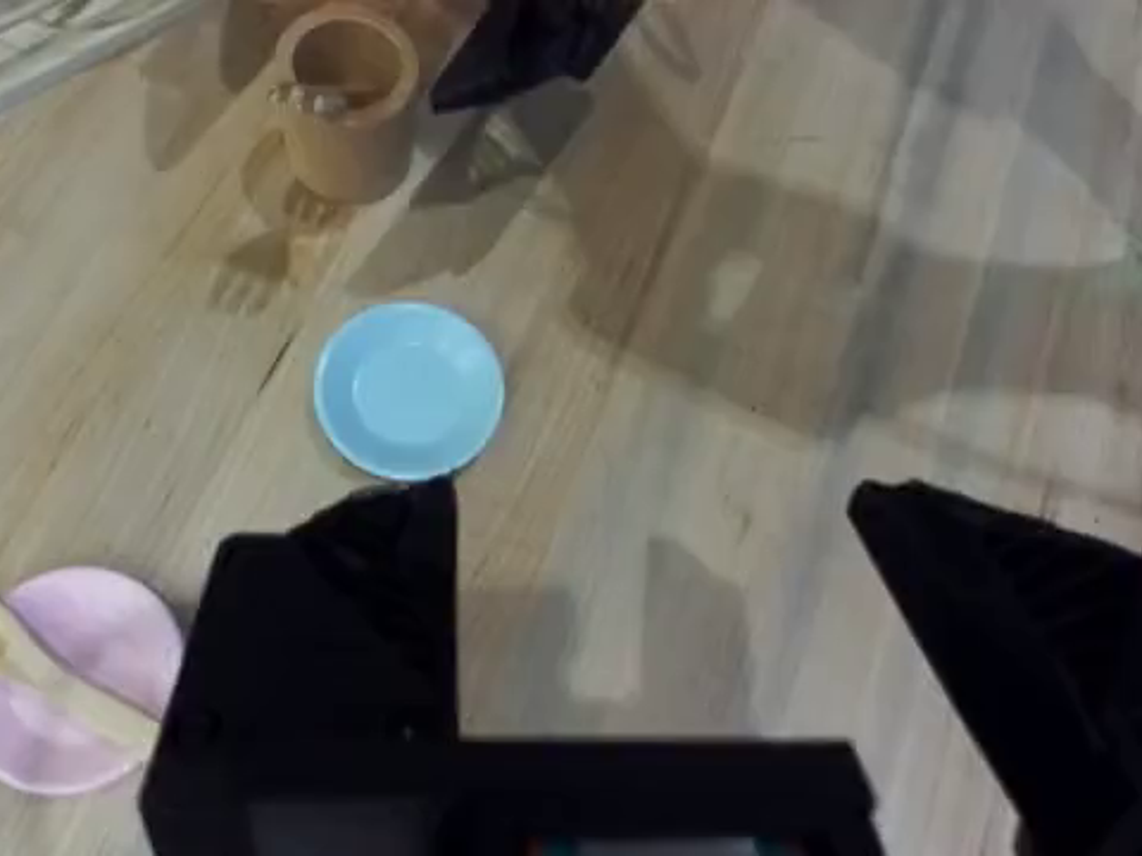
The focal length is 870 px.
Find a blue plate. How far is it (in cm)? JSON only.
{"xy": [410, 372], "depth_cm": 37.1}
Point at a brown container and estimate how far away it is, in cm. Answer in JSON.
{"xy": [348, 51], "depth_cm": 37.1}
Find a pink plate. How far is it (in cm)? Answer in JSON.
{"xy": [93, 614], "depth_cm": 32.2}
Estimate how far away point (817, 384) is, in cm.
39.5
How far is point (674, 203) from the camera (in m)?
0.416
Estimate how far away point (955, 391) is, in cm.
40.1
